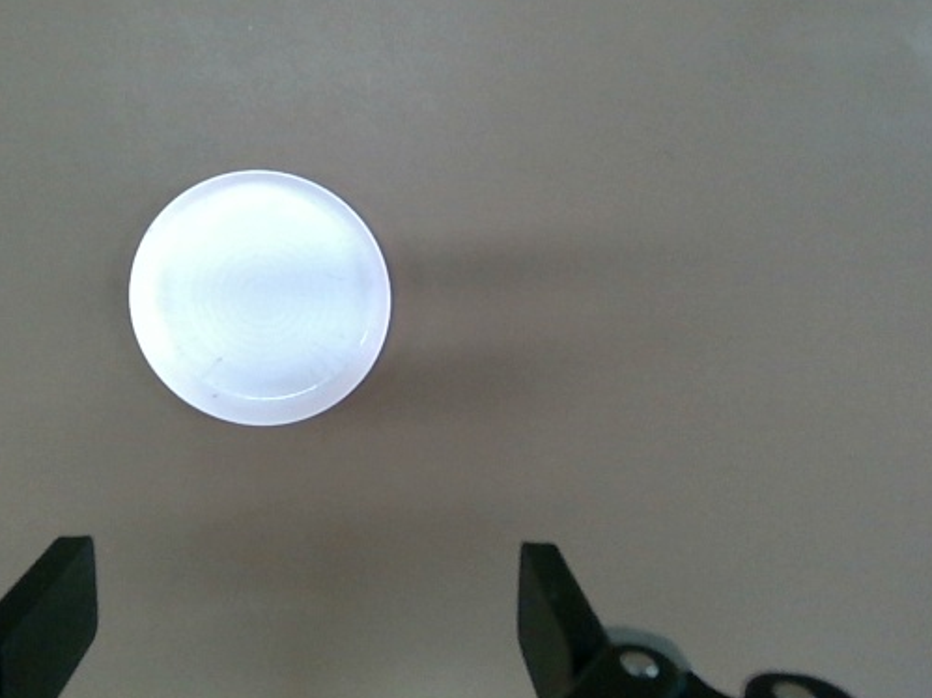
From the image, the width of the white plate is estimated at 18.4 centimetres.
